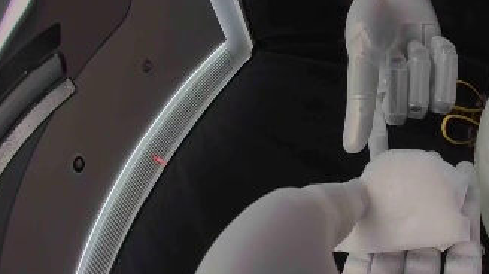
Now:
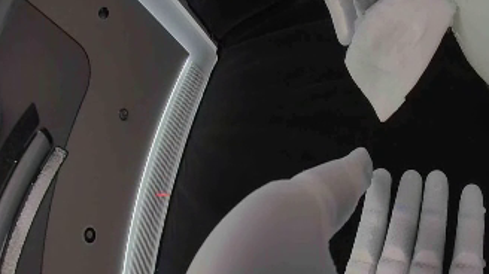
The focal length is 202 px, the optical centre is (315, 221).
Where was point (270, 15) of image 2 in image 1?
[311, 41]
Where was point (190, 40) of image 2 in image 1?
[230, 28]
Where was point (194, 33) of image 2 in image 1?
[237, 23]
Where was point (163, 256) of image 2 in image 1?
[141, 219]
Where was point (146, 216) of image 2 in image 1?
[138, 173]
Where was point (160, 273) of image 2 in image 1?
[133, 233]
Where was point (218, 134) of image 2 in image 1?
[228, 130]
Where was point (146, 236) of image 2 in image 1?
[132, 191]
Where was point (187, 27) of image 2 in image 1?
[232, 13]
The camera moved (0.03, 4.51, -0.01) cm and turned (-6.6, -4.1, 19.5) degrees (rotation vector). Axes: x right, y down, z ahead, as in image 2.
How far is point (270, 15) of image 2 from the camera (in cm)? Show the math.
Match in image 1: (311, 41)
Lens distortion: too large to triangulate
Depth ≈ 105.9 cm
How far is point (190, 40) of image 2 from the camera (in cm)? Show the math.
Match in image 1: (230, 28)
Lens distortion: too large to triangulate
Depth ≈ 110.1 cm
